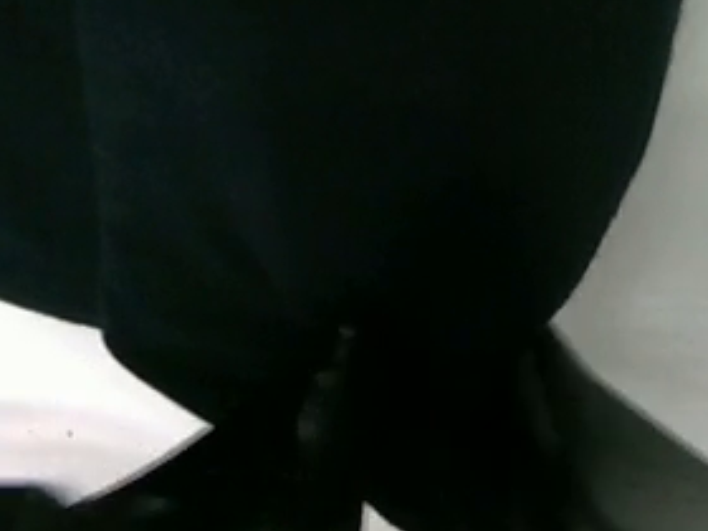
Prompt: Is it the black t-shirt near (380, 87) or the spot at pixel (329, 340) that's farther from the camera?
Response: The spot at pixel (329, 340).

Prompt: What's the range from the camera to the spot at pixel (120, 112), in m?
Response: 0.149 metres.

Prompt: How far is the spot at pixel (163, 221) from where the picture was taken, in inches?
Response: 6.1 inches.

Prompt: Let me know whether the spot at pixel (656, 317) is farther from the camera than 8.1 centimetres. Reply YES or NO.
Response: YES.

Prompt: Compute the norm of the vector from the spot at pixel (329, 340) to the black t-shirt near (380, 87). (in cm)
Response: 4.0 centimetres.

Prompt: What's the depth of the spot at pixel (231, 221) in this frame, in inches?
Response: 5.8 inches.

